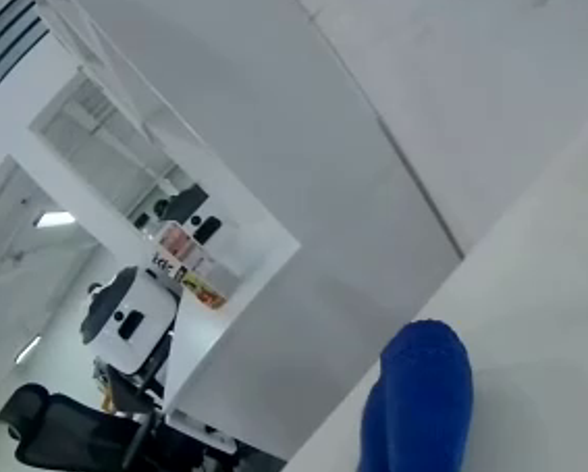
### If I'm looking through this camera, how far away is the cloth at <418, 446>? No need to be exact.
~8 cm

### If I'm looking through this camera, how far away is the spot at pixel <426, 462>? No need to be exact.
~8 cm

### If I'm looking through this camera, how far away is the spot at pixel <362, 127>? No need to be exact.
~57 cm

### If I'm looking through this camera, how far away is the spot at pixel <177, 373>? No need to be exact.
~59 cm

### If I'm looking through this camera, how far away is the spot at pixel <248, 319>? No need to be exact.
~55 cm

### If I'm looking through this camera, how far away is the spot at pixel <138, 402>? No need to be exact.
~179 cm

